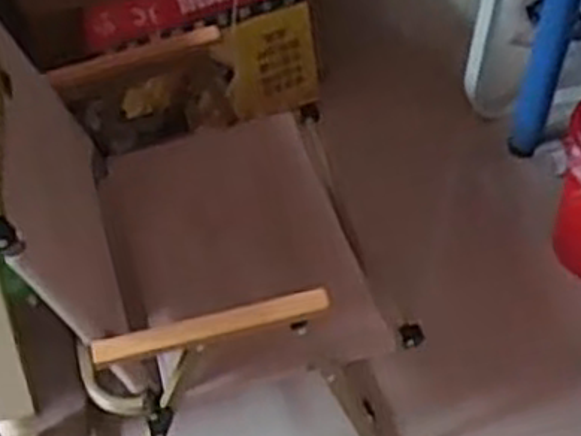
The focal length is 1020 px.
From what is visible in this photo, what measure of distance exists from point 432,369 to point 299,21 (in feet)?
2.111

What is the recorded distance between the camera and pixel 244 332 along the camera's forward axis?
117.2cm

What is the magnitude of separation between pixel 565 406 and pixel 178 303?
61.9cm

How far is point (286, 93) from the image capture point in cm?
189.4

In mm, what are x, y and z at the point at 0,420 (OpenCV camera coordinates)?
(-392, 273, 1352)

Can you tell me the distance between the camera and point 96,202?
54.99 inches

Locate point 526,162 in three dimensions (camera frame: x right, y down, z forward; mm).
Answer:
(458, -107, 2017)

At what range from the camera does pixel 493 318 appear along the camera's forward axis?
6.020 feet

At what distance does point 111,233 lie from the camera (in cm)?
142.7

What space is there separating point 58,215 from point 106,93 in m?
0.553

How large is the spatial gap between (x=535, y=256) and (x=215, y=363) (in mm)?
906

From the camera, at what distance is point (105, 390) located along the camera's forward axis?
4.190ft

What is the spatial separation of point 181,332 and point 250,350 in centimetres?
10.2

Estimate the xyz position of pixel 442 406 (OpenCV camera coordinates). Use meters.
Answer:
(0.252, 0.313, 1.680)

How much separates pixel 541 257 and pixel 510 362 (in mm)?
238

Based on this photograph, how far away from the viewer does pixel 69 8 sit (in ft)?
6.215

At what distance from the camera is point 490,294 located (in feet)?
6.145

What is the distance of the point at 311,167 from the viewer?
152.7 centimetres
